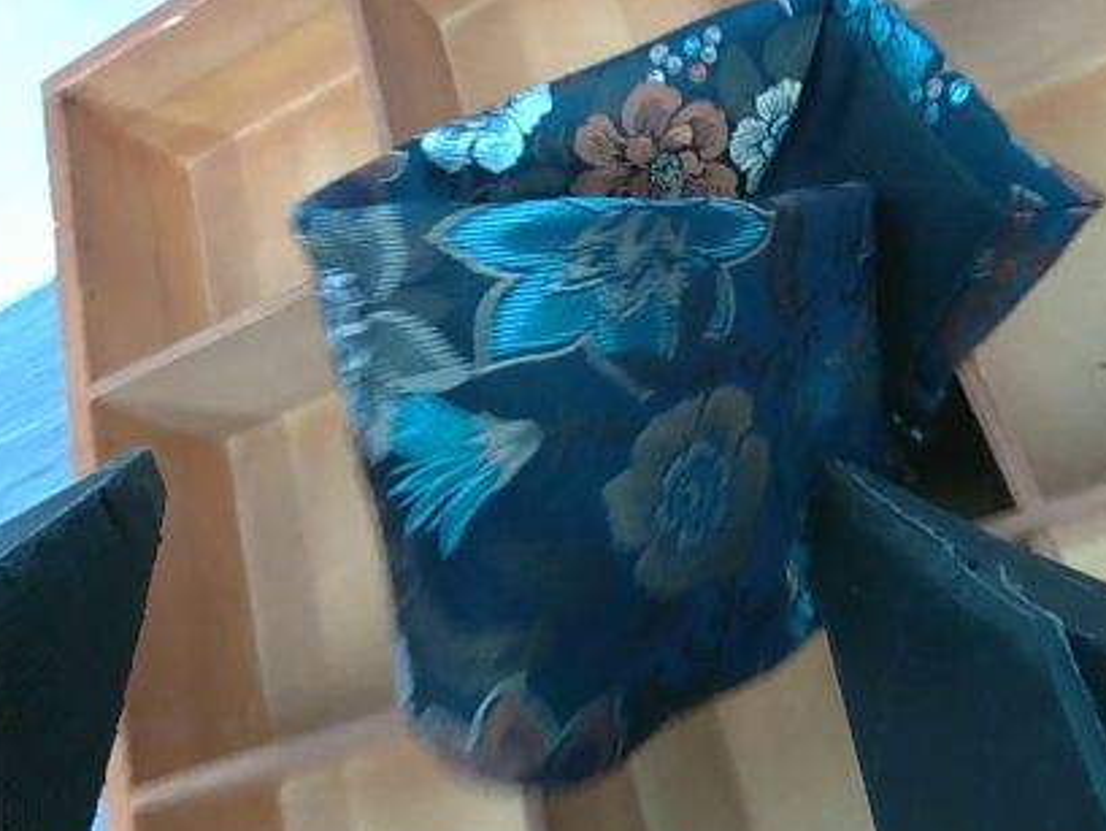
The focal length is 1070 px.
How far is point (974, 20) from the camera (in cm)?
18.0
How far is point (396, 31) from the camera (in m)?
0.240
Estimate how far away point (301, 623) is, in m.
0.245
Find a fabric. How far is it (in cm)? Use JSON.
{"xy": [677, 277], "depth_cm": 11.9}
